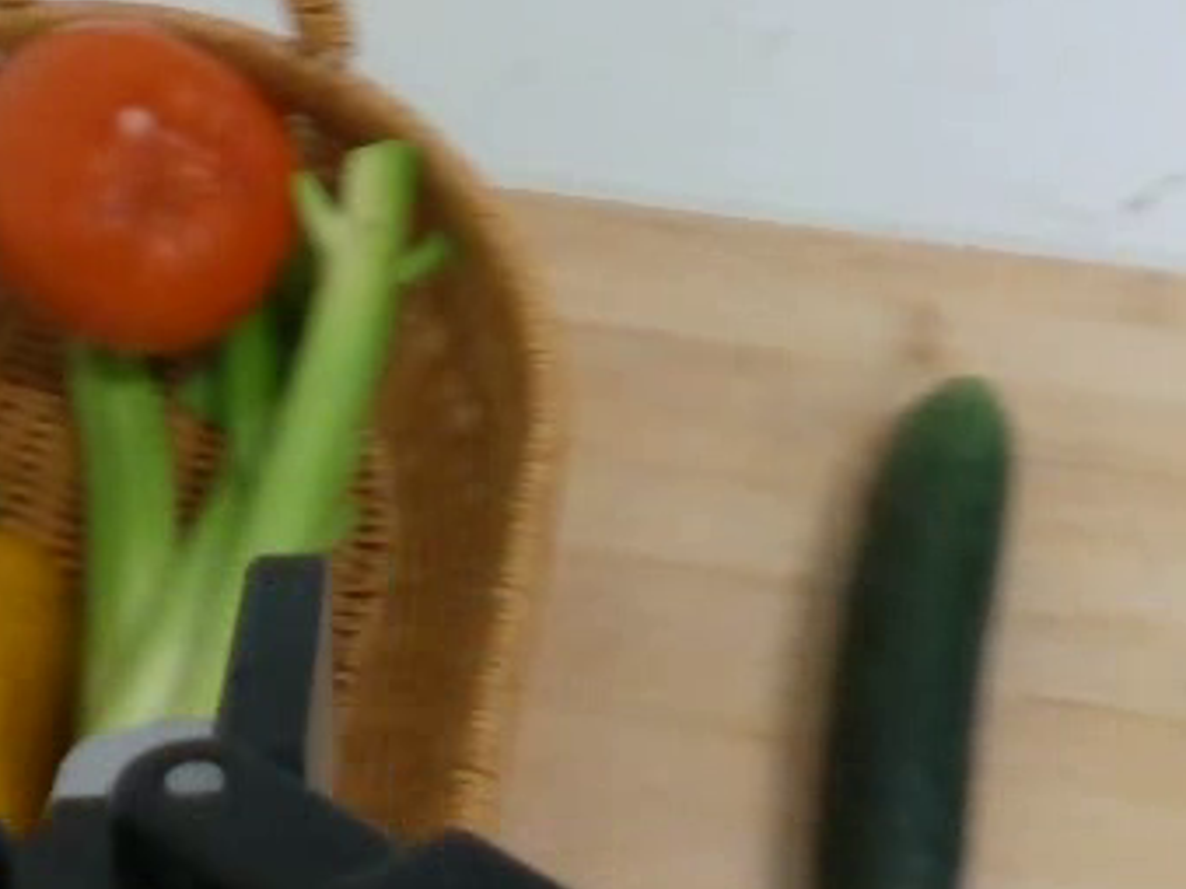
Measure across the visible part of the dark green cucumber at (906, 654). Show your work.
Actual span ≈ 3.4 cm
Opposite edges: (841, 647), (980, 664)
Span in the image = √((980 − 841)² + (664 − 647)²) = 140 px
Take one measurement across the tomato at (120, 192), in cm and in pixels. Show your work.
Actual span ≈ 7.9 cm
Opposite edges: (50, 316), (201, 52)
Span in the image = √((201 − 50)² + (316 − 52)²) = 304 px
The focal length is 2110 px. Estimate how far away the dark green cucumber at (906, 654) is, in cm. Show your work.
Depth = focal length × actual span / span in the image = 2110 × 3.4 / 140 = 51.2 cm
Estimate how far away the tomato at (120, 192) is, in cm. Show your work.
Depth = focal length × actual span / span in the image = 2110 × 7.9 / 304 = 54.8 cm
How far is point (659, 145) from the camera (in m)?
0.676
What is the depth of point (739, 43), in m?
0.699
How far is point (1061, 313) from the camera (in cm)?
61.6
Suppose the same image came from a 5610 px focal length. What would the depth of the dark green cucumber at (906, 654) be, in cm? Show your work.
Depth = focal length × actual span / span in the image = 5610 × 3.4 / 140 = 136.2 cm
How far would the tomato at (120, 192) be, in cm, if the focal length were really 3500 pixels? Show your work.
Depth = focal length × actual span / span in the image = 3500 × 7.9 / 304 = 91.0 cm
